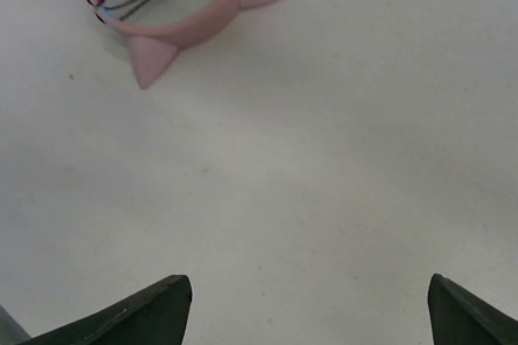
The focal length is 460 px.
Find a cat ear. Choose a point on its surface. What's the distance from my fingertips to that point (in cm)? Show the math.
Where the fingertips would meet: at (308, 287), depth ≈ 14.9 cm
Cat ear: at (152, 56), depth ≈ 45.2 cm
Ahead = object depth - fingertip depth = 45.2 - 14.9 = 30.3 cm
Right of the fingertips ≈ -16.8 cm
Down from the fingertips ≈ -19.5 cm
Straight-line distance = √(ahead² + right² + down²) = √(30.3² + (-16.8)² + (-19.5)²) = 39.8 cm
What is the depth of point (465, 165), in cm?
35.8
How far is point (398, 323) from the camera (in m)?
0.337
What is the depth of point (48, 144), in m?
0.467
